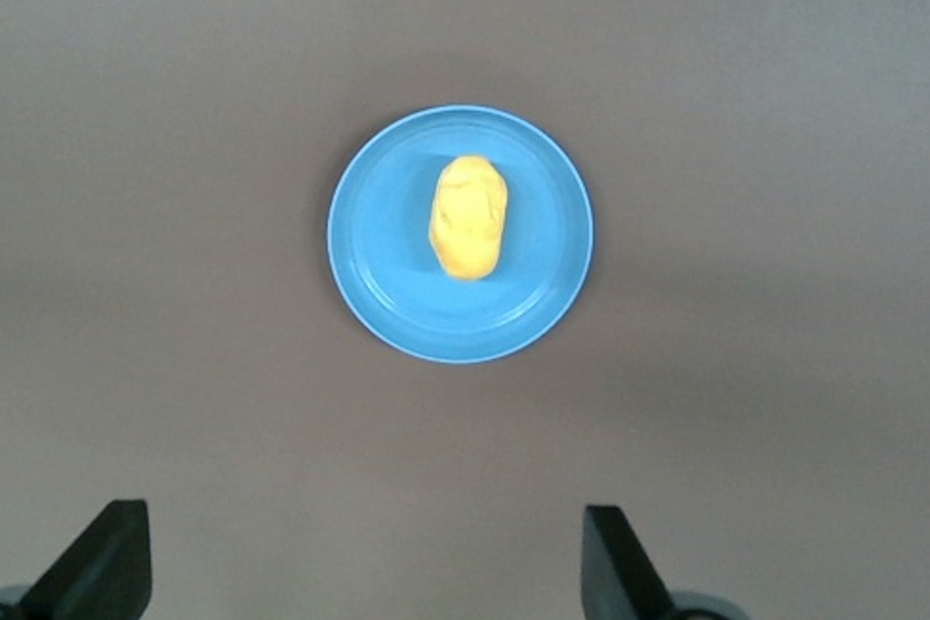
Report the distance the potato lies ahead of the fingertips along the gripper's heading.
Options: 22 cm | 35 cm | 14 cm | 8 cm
35 cm
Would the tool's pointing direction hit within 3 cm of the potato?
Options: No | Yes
No
